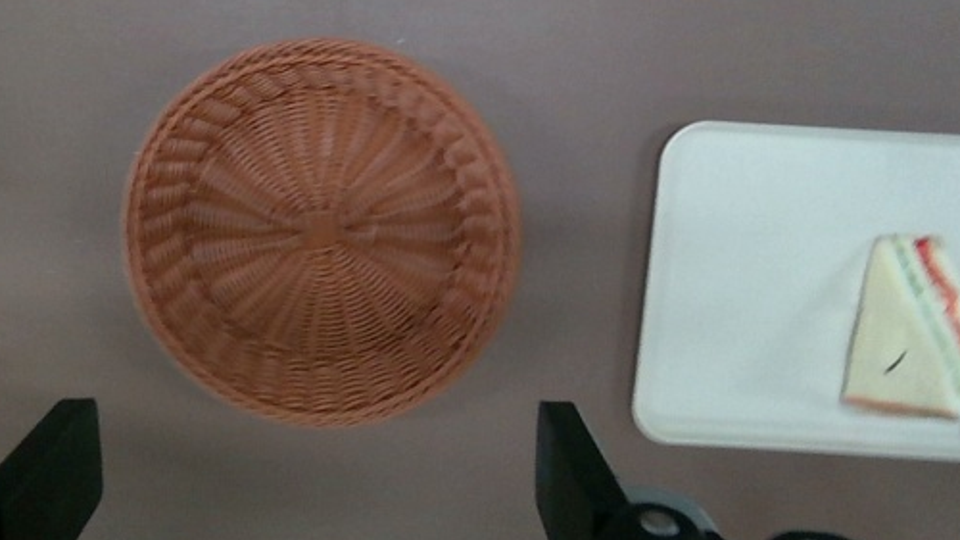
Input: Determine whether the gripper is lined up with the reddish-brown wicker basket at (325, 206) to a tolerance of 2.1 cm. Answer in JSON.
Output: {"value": false}
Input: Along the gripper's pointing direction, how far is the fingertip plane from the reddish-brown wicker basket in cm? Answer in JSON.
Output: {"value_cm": 42.3}
